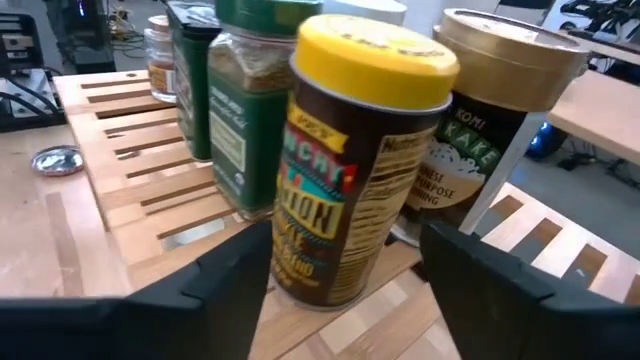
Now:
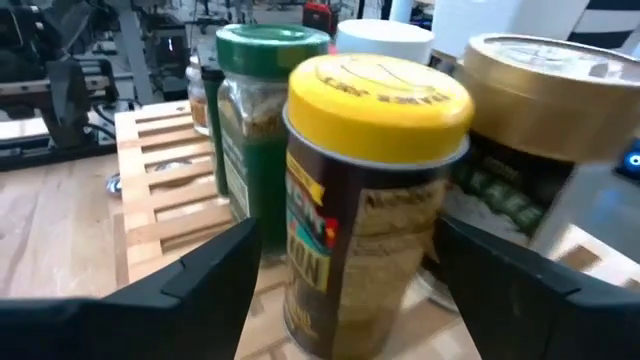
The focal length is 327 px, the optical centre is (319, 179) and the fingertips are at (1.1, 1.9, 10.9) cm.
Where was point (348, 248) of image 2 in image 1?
[361, 192]
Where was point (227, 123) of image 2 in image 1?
[220, 80]
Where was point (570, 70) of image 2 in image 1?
[524, 37]
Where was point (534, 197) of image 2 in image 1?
[493, 141]
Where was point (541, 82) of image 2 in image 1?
[505, 45]
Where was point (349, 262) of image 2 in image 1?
[358, 207]
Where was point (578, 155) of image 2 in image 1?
[528, 106]
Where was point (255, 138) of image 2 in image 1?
[257, 92]
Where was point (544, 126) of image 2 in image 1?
[506, 82]
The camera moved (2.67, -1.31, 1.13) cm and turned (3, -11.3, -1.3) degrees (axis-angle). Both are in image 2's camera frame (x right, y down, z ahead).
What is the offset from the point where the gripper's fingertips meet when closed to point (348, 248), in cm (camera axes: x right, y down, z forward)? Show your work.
Match in image 1: (361, 192)
Lens distortion: small
With the camera's turn undone = (361, 192) rotated by (-3, 11.3, 1.3) degrees = (429, 212)
Parallax in x = 429 - 348 = 81 px
Pixels from centre = 429 - 319 = 110 px
Depth = (focal length * move right - pixels from centre * move ahead) / parallax = (327 * 2.67 - 110 * 1.13) / 81 = (873.09 - 124.3) / 81 = 748.79 / 81 = 9.2 cm
Right of the camera = (x - centre x) * depth / focal length = (348 - 319) * 9.2 / 327 = 0.8 cm
Down from the camera = (y - centre y) * depth / focal length = (248 - 179) * 9.2 / 327 = 1.9 cm
From the fingertips = (right, down, depth) - fingertips = (0.8, 1.9, 9.2) - (1.1, 1.9, 10.9) = (-0.3, 0.0, -1.7) cm
Between the fingers? yes
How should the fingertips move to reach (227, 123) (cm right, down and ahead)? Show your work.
Match in image 1: (220, 80)
Lens distortion: small
With the camera's turn undone = (220, 80) rotated by (-3, 11.3, 1.3) degrees = (290, 100)
Parallax in x = 290 - 227 = 63 px
Pixels from centre = 290 - 319 = -29 px
Depth = (focal length * move right - pixels from centre * move ahead) / parallax = (327 * 2.67 - (-29) * 1.13) / 63 = (873.09 - (-32.77)) / 63 = 905.86 / 63 = 14.4 cm
Right of the camera = (x - centre x) * depth / focal length = (227 - 319) * 14.4 / 327 = -4.1 cm
Down from the camera = (y - centre y) * depth / focal length = (123 - 179) * 14.4 / 327 = -2.5 cm
From the fingertips = (right, down, depth) - fingertips = (-4.1, -2.5, 14.4) - (1.1, 1.9, 10.9) = (-5.2, -4.4, 3.5) cm
Between the fingers? no
